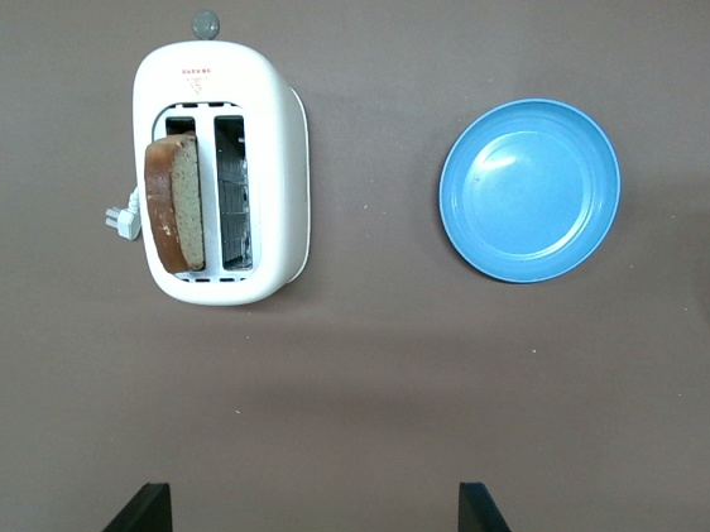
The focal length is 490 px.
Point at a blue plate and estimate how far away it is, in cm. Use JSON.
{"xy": [529, 190], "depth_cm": 55.0}
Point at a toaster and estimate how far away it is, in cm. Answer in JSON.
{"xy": [274, 166], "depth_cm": 40.9}
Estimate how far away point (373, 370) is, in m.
0.61
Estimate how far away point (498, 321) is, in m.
0.59
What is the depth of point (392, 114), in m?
0.55
